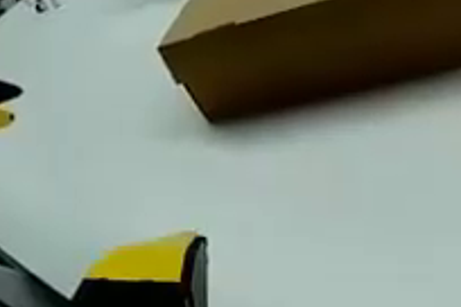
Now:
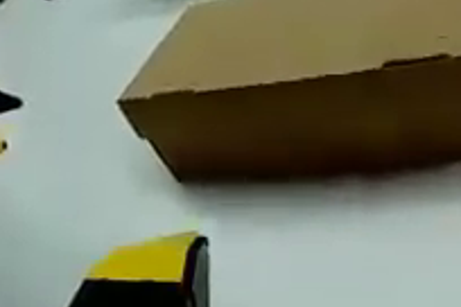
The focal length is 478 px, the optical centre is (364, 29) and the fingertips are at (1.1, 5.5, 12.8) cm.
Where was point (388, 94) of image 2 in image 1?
[397, 10]
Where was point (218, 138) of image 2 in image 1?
[248, 72]
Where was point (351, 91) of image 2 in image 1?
[366, 11]
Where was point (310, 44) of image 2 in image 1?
out of view
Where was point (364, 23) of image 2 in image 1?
out of view
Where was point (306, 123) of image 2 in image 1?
[331, 42]
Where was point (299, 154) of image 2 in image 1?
[323, 76]
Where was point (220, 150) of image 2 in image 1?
[249, 83]
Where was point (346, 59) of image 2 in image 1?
out of view
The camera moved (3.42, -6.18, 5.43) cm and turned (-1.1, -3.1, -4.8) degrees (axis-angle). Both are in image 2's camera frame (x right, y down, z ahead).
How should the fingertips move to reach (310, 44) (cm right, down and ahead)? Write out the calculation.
Same point in image 1: out of view, so can't triangulate
Depth by eye ≈ 33.0 cm
Right of the camera = (x - centre x) × depth / focal length = (310 - 364) × 33.0 / 478 = -3.7 cm
Down from the camera = (y - centre y) × depth / focal length = (44 - 29) × 33.0 / 478 = 1.0 cm
Offset = (right, down, depth) - fingertips = (-3.7, 1.0, 33.0) - (1.1, 5.5, 12.8) = (-4.8, -4.5, 20.2) cm
Between the fingers? no
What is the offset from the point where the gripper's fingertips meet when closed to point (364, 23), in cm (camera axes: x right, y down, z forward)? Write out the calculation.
Same point in image 1: out of view, so can't triangulate
Depth by eye ≈ 33.4 cm
Right of the camera = (x - centre x) × depth / focal length = (364 - 364) × 33.4 / 478 = 0.0 cm
Down from the camera = (y - centre y) × depth / focal length = (23 - 29) × 33.4 / 478 = -0.4 cm
Offset = (right, down, depth) - fingertips = (0.0, -0.4, 33.4) - (1.1, 5.5, 12.8) = (-1.1, -5.9, 20.6) cm
Between the fingers? no
